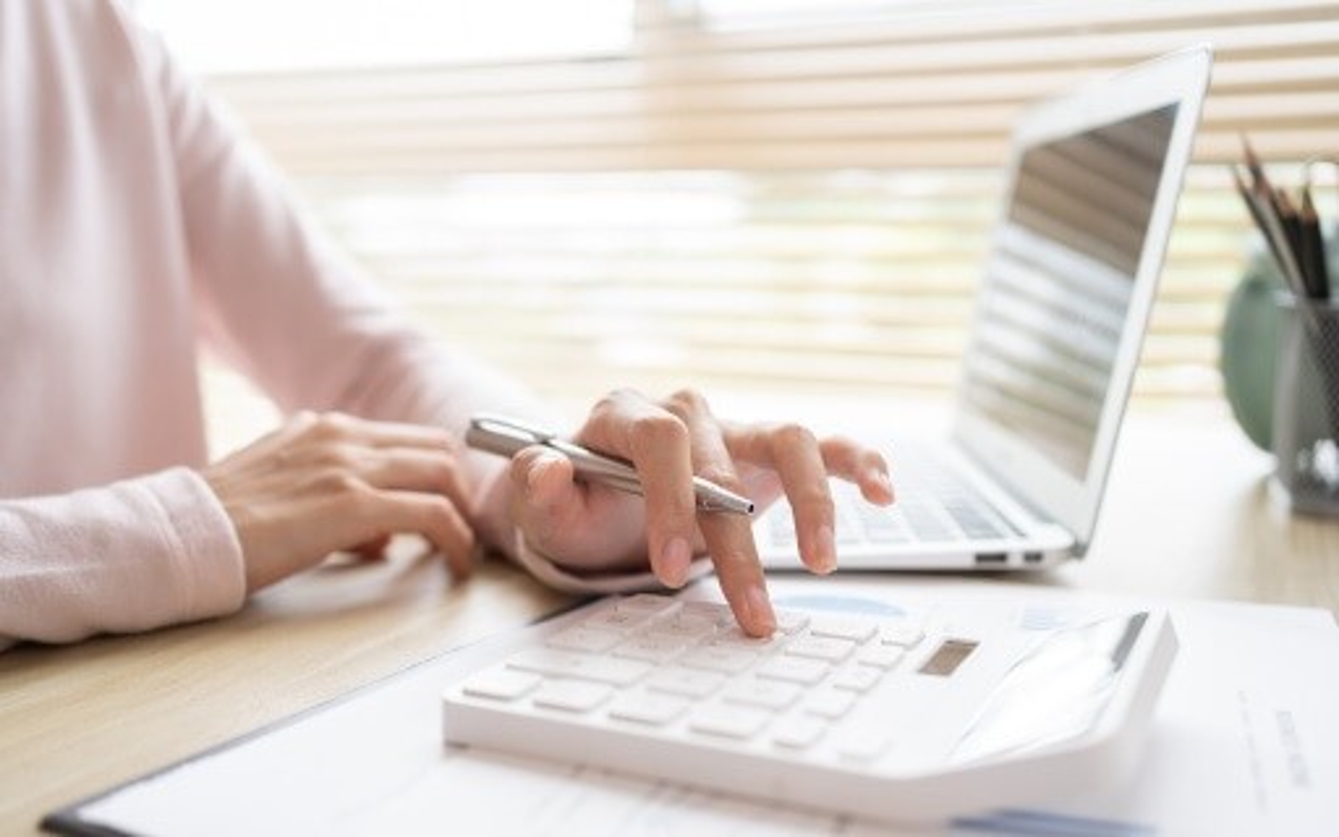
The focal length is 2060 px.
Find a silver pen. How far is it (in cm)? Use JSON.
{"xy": [589, 461], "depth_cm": 76.5}
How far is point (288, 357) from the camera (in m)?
1.02
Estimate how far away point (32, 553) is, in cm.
73.2
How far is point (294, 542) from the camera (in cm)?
78.3
